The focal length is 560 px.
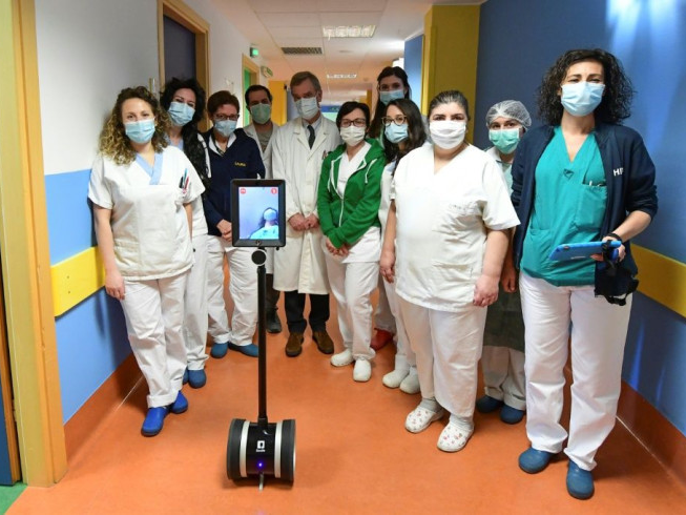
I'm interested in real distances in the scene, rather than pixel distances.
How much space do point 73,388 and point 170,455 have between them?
462 mm

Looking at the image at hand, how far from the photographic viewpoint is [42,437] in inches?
78.3

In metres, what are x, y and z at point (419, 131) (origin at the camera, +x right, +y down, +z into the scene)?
(0.36, -0.59, 2.63)

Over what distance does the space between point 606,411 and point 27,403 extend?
2029mm

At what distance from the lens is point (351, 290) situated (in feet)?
9.46

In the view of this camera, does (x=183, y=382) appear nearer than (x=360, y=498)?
No

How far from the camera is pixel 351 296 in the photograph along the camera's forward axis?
2890mm

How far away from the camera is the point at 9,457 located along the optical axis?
2010mm

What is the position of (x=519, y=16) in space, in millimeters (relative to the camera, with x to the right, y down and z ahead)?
(1319, -1802, 4192)

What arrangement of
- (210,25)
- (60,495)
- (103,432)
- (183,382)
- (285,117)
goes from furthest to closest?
(285,117), (210,25), (183,382), (103,432), (60,495)

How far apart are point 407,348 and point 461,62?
10.8ft

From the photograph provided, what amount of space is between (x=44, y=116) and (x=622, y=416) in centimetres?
266

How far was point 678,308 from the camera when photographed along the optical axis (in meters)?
2.08

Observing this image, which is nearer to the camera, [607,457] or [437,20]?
[607,457]

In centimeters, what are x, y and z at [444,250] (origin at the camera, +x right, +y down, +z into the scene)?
(39, -3, 215)

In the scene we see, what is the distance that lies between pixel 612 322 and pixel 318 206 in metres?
1.59

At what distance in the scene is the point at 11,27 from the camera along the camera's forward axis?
173 centimetres

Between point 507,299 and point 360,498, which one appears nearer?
point 360,498

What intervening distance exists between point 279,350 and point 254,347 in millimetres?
163

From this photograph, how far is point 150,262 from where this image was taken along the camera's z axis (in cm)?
232

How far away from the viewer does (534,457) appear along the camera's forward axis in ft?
7.08

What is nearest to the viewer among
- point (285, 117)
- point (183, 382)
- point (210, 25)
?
point (183, 382)

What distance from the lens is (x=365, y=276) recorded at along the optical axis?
2866 millimetres
